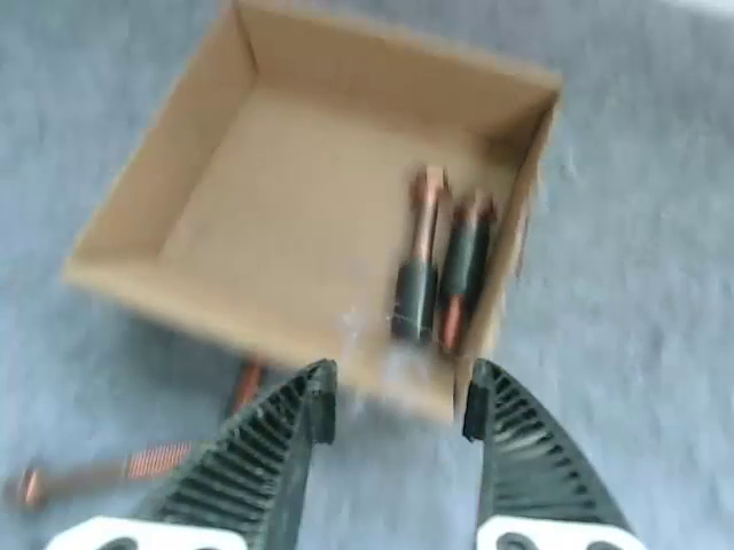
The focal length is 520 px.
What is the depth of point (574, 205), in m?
0.25
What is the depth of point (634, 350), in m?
0.23
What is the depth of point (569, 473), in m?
0.09
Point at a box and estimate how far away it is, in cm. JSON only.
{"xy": [250, 229], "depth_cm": 24.8}
